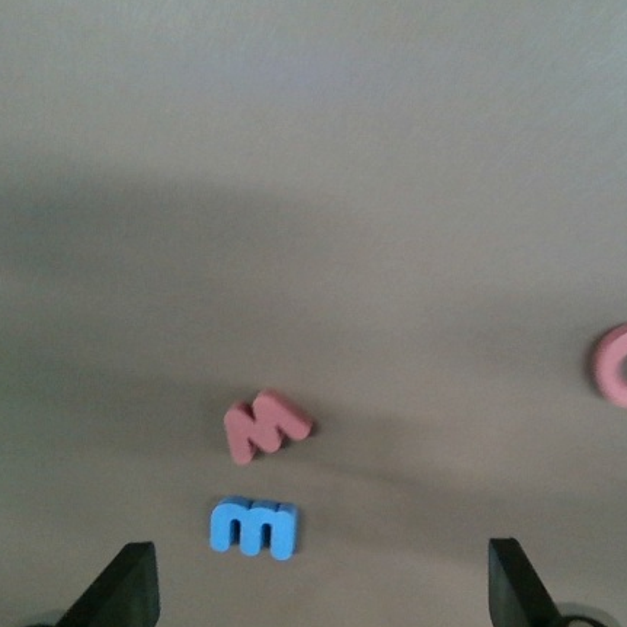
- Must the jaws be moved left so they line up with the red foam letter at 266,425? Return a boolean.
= true
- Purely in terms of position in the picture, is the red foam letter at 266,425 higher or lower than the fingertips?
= higher
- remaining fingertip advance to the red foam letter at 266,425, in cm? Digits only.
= 6.8
